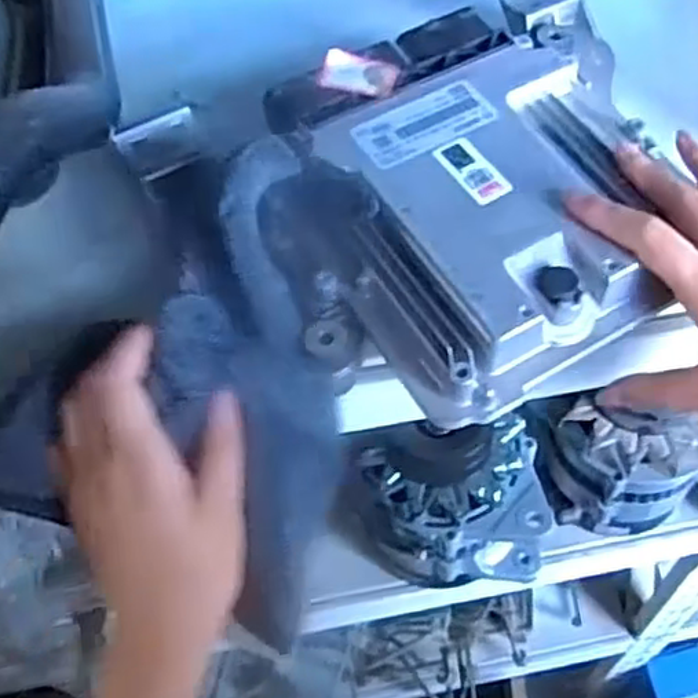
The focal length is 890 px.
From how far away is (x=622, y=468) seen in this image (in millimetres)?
648

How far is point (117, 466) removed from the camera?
380 mm

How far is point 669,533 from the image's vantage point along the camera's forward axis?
74.6 centimetres

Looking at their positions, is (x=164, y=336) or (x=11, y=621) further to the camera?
(x=11, y=621)

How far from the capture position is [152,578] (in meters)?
0.380

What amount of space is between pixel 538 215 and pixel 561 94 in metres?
0.097

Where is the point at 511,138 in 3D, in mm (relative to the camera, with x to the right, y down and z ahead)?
(80, -103, 431)

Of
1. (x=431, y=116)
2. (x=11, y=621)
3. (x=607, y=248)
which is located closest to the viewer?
(x=607, y=248)

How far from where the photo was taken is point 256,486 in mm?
404

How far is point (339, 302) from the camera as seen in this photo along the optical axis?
0.415m

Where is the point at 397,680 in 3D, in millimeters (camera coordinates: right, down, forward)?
(57, 382, 1013)

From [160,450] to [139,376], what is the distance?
0.108 ft

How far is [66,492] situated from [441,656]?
719 mm

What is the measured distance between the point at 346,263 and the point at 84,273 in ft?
0.559

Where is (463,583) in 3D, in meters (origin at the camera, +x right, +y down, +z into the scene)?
(0.094, 0.190, 0.712)

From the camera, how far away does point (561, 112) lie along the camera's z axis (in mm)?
450

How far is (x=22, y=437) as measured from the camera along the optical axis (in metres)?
0.400

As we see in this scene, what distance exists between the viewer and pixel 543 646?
1.050 meters

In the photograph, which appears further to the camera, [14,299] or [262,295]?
[14,299]

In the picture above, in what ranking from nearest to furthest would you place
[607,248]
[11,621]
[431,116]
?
[607,248], [431,116], [11,621]

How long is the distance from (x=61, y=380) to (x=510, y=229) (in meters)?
0.211

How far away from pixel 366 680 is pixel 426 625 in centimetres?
9.1
